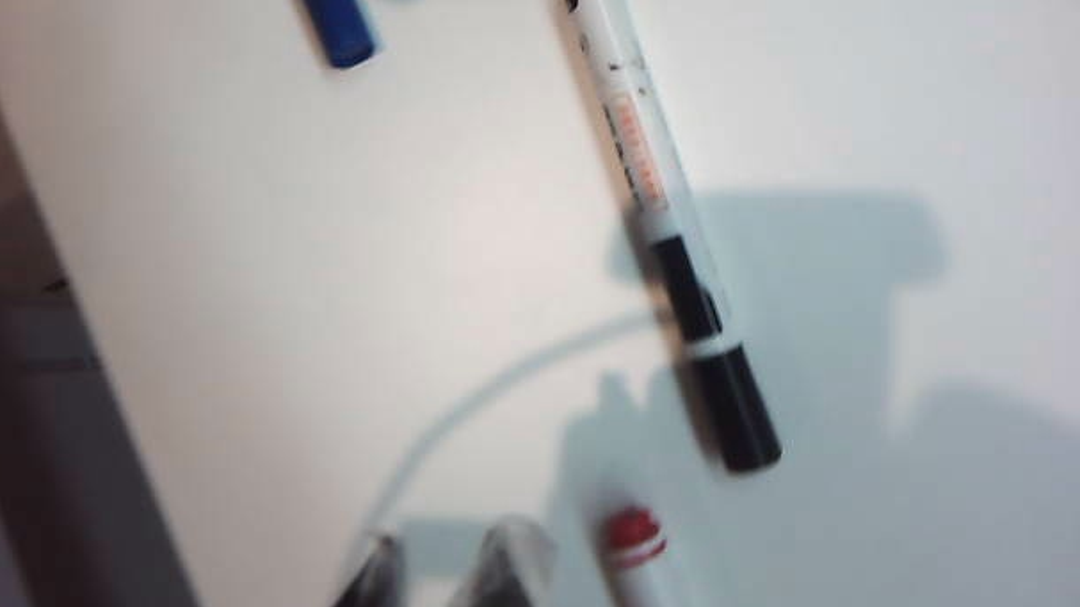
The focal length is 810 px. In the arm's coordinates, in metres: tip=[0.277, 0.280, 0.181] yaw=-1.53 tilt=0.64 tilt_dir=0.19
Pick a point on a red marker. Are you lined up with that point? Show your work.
Red marker: at (641, 565)
Spot straight below the gripper: (552, 391)
Offset right in the picture ~ 0.026 m
Offset up in the picture ~ -0.044 m
Picture right, in the arm's axes = (cos(yaw), sin(yaw)) = (cos(-1.53), sin(-1.53)) = (0.041, -0.999)
Picture up, in the arm's axes = (-sin(yaw), cos(yaw)) = (0.999, 0.041)
Move = offset right * picture right + offset up * picture up = 0.026 * (0.041, -0.999) + (-0.044) * (0.999, 0.041) = (-0.043, -0.028) m
New position = tip + move = (0.277, 0.280) + (-0.043, -0.028) = (0.234, 0.252) m
Distance to move = sqrt((-0.043)**2 + (-0.028)**2) = 0.051 m
Lined up (within 0.02 m)? 0.051 >= 0.02, so no
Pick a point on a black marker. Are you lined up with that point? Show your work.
Black marker: at (668, 212)
Spot straight below the gripper: (552, 391)
Offset right in the picture ~ 0.033 m
Offset up in the picture ~ 0.052 m
Picture right, in the arm's axes = (cos(yaw), sin(yaw)) = (cos(-1.53), sin(-1.53)) = (0.041, -0.999)
Picture up, in the arm's axes = (-sin(yaw), cos(yaw)) = (0.999, 0.041)
Move = offset right * picture right + offset up * picture up = 0.033 * (0.041, -0.999) + 0.052 * (0.999, 0.041) = (0.053, -0.031) m
New position = tip + move = (0.277, 0.280) + (0.053, -0.031) = (0.330, 0.249) m
Distance to move = sqrt(0.053**2 + (-0.031)**2) = 0.061 m
Lined up (within 0.02 m)? 0.061 >= 0.02, so no
